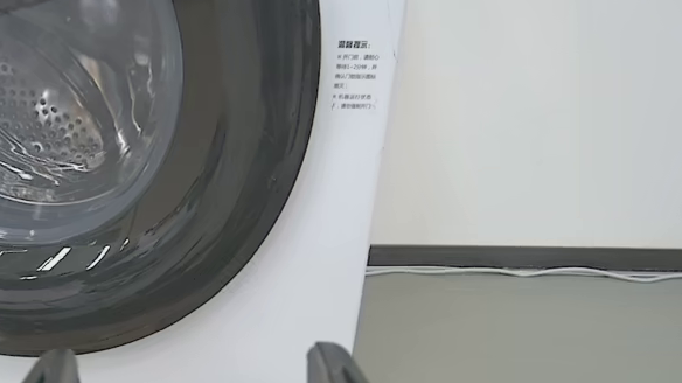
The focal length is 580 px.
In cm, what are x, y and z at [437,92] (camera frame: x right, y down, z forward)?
(16.3, -17.0, 117.5)

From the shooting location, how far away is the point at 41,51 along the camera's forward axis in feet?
1.597

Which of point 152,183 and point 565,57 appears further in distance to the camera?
point 565,57

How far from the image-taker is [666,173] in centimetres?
130.4

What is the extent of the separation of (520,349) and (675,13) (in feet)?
2.076

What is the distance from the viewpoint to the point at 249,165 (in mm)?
477

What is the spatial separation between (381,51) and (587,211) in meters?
0.936

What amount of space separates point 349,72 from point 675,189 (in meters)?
1.055

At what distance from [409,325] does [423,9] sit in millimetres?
537

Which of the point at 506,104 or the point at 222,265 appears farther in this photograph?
the point at 506,104

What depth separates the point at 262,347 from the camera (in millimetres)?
574

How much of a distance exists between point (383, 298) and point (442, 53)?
1.465 ft

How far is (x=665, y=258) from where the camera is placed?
1.362 metres

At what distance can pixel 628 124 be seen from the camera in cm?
126.1

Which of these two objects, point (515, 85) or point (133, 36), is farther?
point (515, 85)

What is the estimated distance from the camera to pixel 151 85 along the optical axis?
19.18 inches

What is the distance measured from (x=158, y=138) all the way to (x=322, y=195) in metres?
0.150

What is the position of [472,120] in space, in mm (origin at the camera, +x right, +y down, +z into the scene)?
(231, -121, 1204)

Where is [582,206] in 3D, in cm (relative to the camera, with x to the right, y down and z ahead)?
(45.5, 3.9, 128.3)

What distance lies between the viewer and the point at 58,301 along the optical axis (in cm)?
49.3

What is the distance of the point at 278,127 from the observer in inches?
18.38
